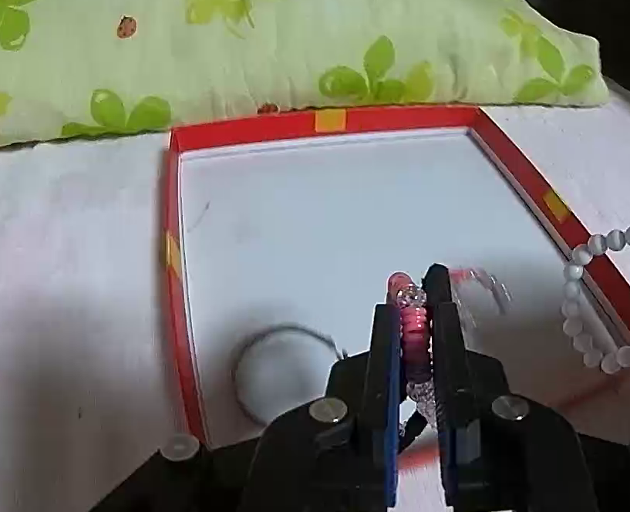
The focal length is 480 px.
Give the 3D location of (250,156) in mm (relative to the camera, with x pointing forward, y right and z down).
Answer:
(360, -51, -75)

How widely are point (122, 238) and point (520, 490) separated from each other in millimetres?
295

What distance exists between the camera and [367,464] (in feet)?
0.24

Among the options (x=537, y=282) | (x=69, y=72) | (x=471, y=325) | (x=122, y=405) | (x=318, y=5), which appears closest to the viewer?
(x=122, y=405)

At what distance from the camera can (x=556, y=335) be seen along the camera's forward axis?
264mm

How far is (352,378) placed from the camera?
0.09 metres

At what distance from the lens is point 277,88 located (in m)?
0.38

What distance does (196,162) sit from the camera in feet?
1.16

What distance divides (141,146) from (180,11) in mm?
117

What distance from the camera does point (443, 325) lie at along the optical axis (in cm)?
10.7

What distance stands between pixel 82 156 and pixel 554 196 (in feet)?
1.25

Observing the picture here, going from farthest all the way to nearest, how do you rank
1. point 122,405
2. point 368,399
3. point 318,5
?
1. point 318,5
2. point 122,405
3. point 368,399

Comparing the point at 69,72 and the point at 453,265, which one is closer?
the point at 453,265

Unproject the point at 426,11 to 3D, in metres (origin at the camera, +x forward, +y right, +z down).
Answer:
(0.390, 0.098, -0.227)

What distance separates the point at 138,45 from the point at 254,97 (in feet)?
0.36

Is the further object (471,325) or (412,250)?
(412,250)

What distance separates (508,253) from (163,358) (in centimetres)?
23.4

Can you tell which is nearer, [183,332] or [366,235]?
[183,332]

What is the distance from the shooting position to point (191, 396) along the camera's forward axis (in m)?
0.22

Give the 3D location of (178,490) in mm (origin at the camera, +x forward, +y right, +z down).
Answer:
(67, -23, 37)

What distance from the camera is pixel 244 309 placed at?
26.9cm

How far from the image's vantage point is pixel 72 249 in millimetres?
294

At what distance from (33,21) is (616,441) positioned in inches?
20.94
